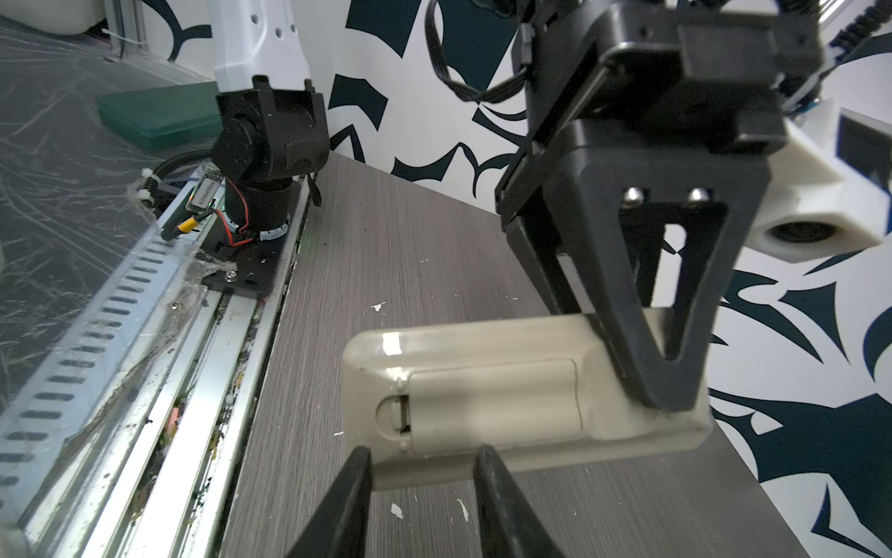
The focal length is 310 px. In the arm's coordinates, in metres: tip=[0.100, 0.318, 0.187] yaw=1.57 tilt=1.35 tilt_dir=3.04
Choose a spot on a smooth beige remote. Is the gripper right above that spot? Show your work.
Smooth beige remote: pixel (482, 401)
Spot straight below the gripper: (422, 460)
Gap right in the picture ≈ 0.014 m
Gap up in the picture ≈ 0.012 m
Picture right, in the arm's axes = (cos(yaw), sin(yaw)) = (cos(1.57), sin(1.57)) = (0.001, 1.000)
Picture up, in the arm's axes = (-sin(yaw), cos(yaw)) = (-1.000, 0.001)
Move = gap right · picture right + gap up · picture up = 0.014 · (0.001, 1.000) + 0.012 · (-1.000, 0.001) = (-0.012, 0.014) m
New position = tip + move = (0.100, 0.318) + (-0.012, 0.014) = (0.088, 0.332) m
Distance to move = √((-0.012)² + 0.014²) = 0.018 m
Lined up (within 0.02 m)? 0.018 < 0.02, so yes
